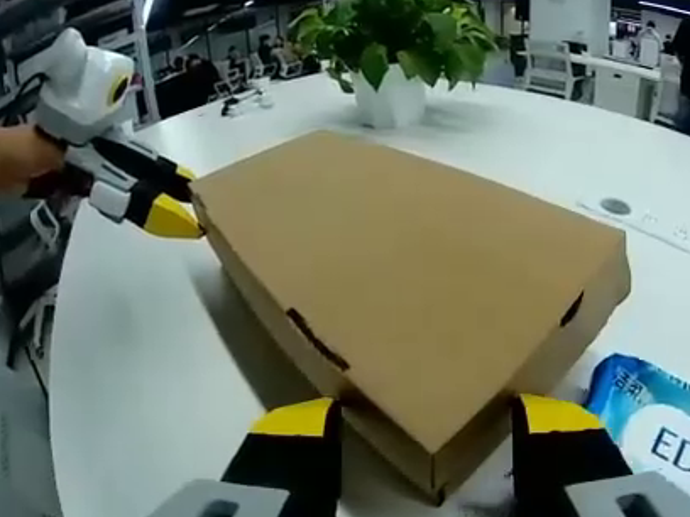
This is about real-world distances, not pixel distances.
distance between pixel (624, 267) and pixel (445, 288): 10 centimeters
closer to viewer pixel (185, 304) vs pixel (547, 431): pixel (547, 431)
distance camera to pixel (355, 330): 12 centimeters
depth at pixel (624, 267): 14 centimeters
